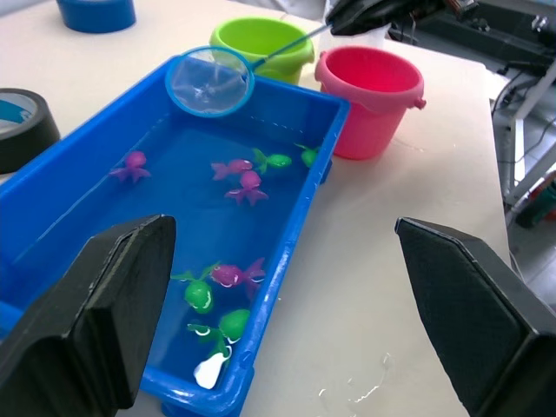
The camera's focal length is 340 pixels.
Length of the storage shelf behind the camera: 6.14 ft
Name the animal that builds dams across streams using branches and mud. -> The beaver builds dams across streams using branches and mud.
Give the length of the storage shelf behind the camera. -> The storage shelf behind the camera is 6.14 ft long.
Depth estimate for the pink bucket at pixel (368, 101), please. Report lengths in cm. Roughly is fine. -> 34
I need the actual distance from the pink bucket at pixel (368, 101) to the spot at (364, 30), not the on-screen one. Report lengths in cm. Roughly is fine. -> 7
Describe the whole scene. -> A blue tray holding small, brightly colored toy fish sits on a light tabletop, with a blue-rimmed net held over its far end. Two small buckets and some rolls of tape are also on the table. Two black gripper fingers reach in from the near edges of the view.
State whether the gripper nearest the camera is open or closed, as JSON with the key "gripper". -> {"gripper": "open"}
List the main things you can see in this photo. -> I can see a blue tray holding small toy fish, a net, a green bucket, a pink bucket, rolls of tape and black gripper fingers on a light table.
